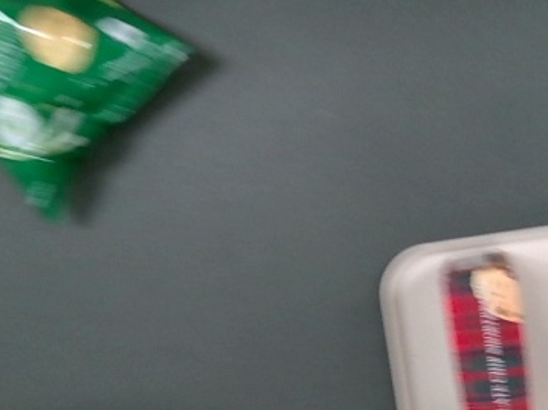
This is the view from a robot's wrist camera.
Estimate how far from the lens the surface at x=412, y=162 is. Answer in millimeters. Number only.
386
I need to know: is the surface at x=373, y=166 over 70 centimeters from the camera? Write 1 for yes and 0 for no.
0
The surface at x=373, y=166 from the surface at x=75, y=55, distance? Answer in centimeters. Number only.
20.4
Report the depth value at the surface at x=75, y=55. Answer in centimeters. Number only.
39.9
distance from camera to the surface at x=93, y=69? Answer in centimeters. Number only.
40.4
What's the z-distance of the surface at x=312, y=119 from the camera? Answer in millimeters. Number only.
404
